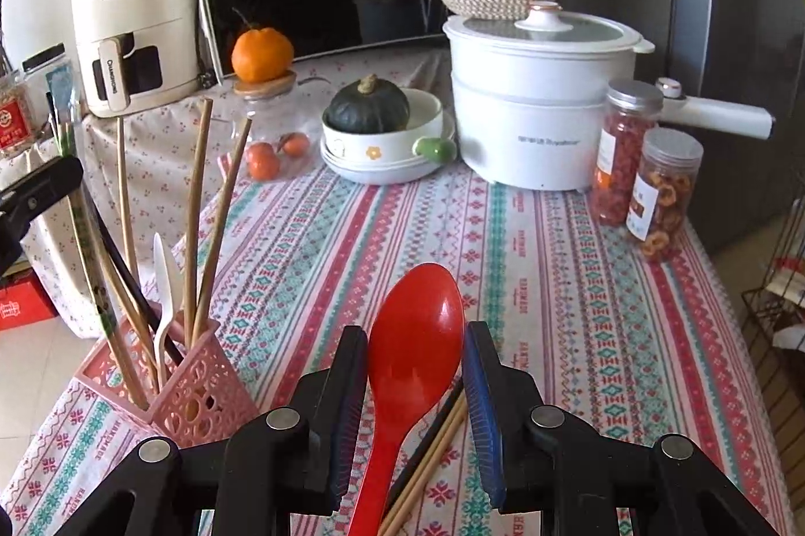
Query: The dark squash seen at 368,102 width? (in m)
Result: That'd be about 0.098 metres.
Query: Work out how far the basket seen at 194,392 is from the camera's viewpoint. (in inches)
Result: The depth is 8.0 inches.
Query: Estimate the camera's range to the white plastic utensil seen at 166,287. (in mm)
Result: The camera is 210 millimetres from the white plastic utensil seen at 166,287.
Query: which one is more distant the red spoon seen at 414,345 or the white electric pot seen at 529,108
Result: Looks like the white electric pot.
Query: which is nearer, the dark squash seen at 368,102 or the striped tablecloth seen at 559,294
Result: Looks like the striped tablecloth.
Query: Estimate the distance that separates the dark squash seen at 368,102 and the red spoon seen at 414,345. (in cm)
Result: approx 41.3 centimetres
